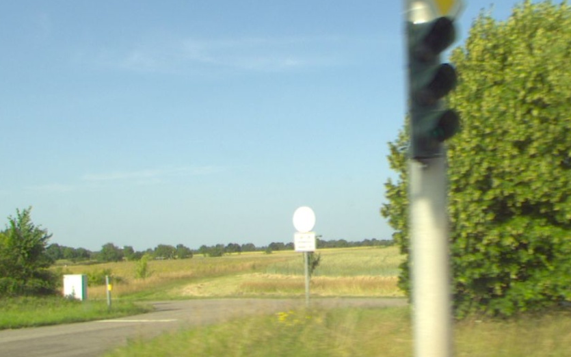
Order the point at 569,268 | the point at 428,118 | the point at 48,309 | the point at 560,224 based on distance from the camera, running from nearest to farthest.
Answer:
the point at 428,118 < the point at 569,268 < the point at 560,224 < the point at 48,309

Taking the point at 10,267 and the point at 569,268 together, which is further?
the point at 10,267

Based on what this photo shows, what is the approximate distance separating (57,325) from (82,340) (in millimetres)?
4947

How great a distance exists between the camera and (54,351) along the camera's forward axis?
12495 mm

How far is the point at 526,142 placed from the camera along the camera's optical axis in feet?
45.1

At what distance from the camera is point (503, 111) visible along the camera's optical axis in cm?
1364

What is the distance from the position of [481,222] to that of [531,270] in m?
1.77

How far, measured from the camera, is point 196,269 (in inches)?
3103

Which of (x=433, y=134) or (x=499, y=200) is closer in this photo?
(x=433, y=134)

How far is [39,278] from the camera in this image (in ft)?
86.7

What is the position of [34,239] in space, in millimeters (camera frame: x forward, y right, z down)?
(26362, -9808, 2331)

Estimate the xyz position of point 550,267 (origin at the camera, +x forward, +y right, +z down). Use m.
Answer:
(13.38, 5.36, 1.74)

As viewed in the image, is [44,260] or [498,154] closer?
[498,154]

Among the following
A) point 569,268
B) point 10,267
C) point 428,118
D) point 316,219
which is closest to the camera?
point 428,118

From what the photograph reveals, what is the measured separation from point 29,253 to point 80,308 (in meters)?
4.62

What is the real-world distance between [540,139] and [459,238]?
7.90 ft

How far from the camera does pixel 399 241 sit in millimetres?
13986

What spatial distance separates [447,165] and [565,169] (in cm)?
918

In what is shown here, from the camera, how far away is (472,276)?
43.7 feet

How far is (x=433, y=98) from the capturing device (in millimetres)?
5932

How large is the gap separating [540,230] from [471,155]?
199 cm

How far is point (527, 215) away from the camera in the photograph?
1409 centimetres

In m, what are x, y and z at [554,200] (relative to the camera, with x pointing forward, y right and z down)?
(13.23, 5.33, 0.43)
